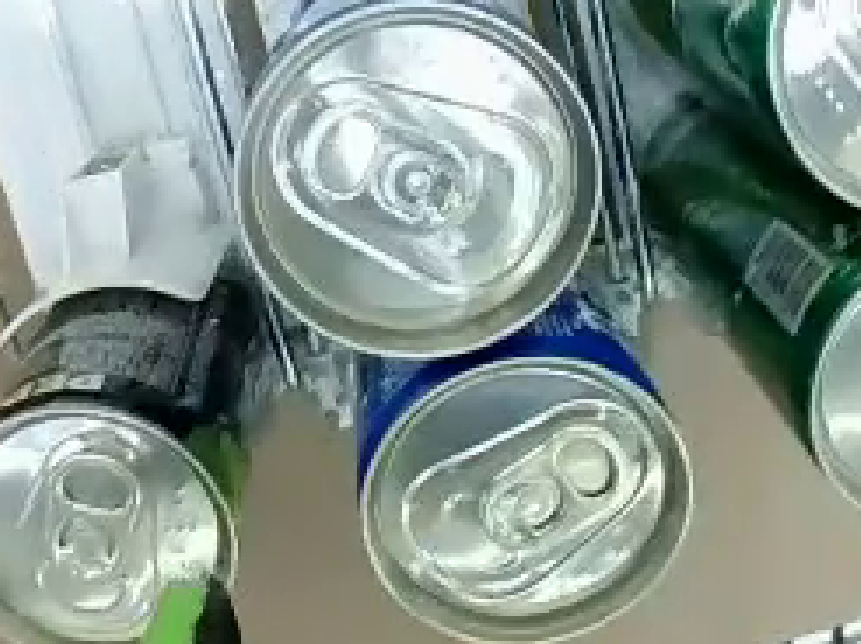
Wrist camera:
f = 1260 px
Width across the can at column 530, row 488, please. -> 2.0 in
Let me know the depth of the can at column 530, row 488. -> 7.6 in
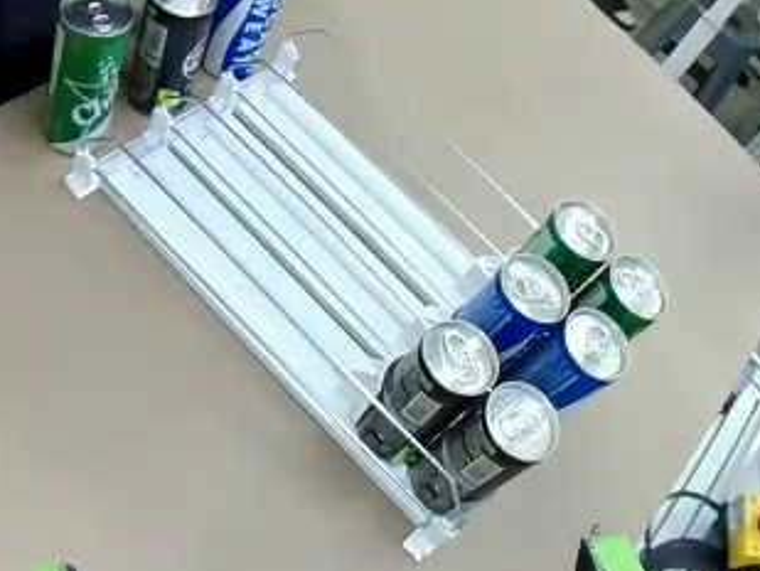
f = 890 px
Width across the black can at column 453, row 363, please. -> 2.0 in
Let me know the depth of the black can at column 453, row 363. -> 20.9 in
